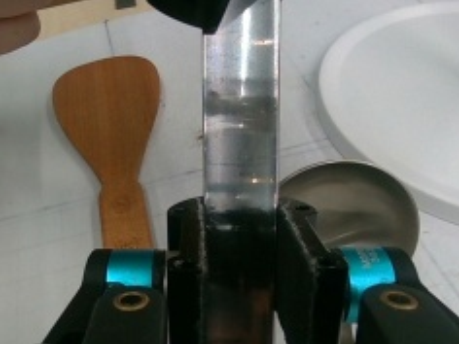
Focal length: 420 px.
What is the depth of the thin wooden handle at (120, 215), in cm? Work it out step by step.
Actual size: about 2.3 cm
Opposite edges: (102, 218), (147, 213)
Size in the image = sqrt((147 - 102)^2 + (218 - 213)^2) = 45 px
Distance from the camera = focal length * actual size / size in the image = 420 * 2.3 / 45 = 21.5 cm
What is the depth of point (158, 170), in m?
0.25
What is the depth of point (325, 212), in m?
0.17
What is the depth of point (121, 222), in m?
0.22
